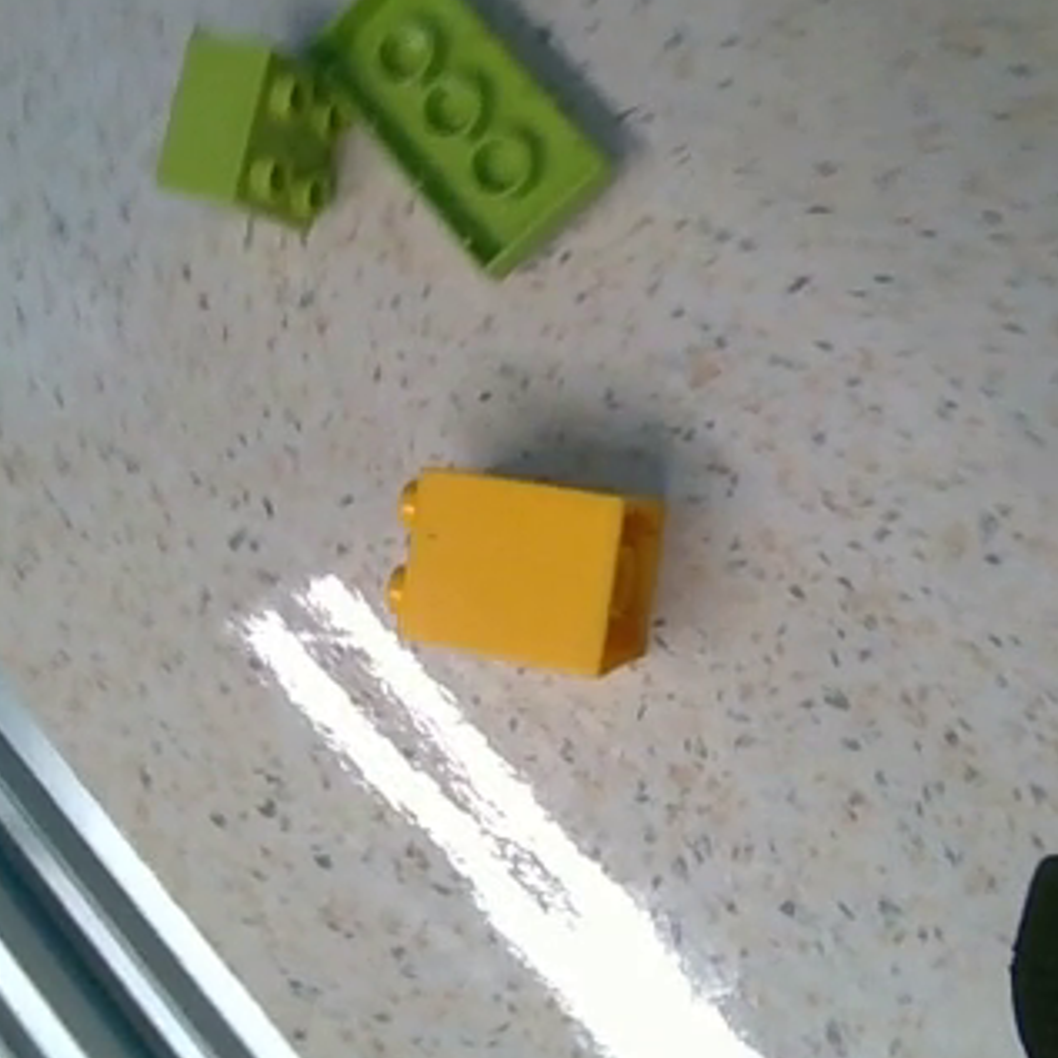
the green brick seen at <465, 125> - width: 3.0 cm
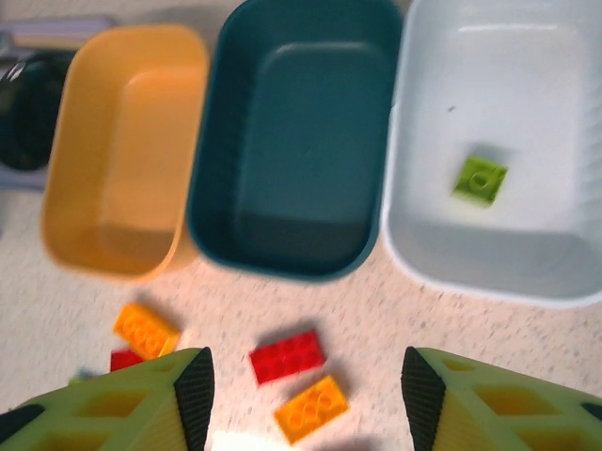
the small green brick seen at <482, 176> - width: 3.1 cm
